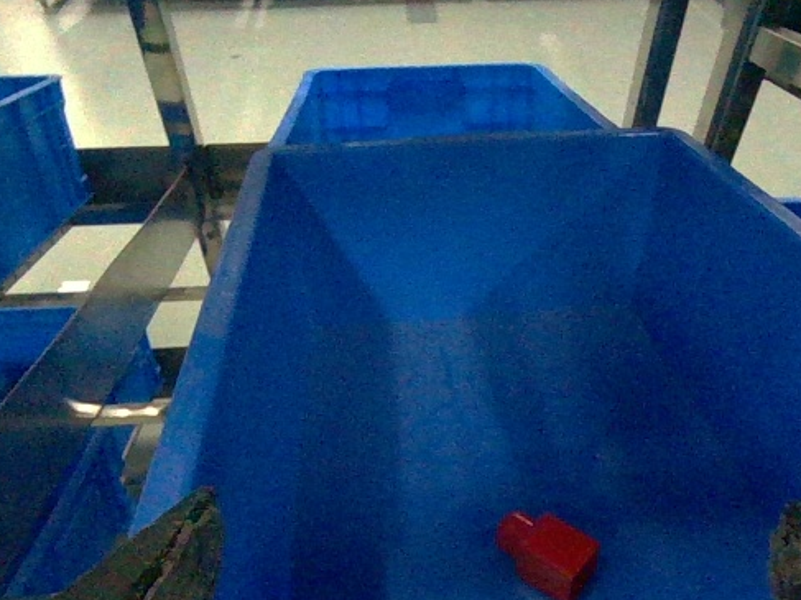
The TCP, moving up or down in the tool frame to center on the red block located at (553, 556), needs to go 0.210 metres down.
The distance between the camera and the red block located at (553, 556) comes out to 0.372 metres.
Relative to the gripper, the red block located at (553, 556) is on the right.
